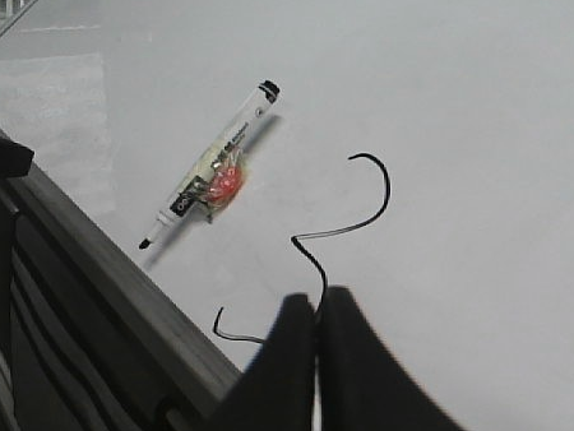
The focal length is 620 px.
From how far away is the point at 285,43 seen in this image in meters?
0.48

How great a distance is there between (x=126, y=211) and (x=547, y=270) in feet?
1.02

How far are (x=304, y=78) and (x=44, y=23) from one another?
1.657 ft

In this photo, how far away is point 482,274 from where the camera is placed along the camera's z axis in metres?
0.29

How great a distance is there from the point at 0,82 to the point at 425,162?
2.017 feet

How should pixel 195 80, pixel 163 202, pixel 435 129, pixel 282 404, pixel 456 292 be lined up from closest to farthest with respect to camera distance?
pixel 282 404 < pixel 456 292 < pixel 435 129 < pixel 163 202 < pixel 195 80

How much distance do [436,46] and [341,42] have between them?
0.267ft

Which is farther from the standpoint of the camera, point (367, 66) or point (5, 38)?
point (5, 38)

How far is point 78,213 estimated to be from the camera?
514 mm

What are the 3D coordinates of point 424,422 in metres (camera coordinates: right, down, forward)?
(0.016, 0.023, 0.073)

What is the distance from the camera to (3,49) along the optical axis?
32.90 inches

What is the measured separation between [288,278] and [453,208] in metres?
0.10

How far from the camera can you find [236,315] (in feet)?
1.19

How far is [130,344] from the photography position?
17.69 inches

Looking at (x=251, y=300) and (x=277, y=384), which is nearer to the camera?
(x=277, y=384)

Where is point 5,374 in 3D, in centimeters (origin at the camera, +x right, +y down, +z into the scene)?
(-42.6, 23.9, 100.4)

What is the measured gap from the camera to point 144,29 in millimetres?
638

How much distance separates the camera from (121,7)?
702 mm

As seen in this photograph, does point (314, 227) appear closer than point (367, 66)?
Yes

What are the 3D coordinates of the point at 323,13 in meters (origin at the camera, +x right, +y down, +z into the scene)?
(0.028, -0.158, 0.478)

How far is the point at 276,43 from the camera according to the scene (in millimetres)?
493

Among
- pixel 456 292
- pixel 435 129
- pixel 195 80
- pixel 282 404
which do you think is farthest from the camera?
pixel 195 80

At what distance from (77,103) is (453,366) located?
1.588 ft
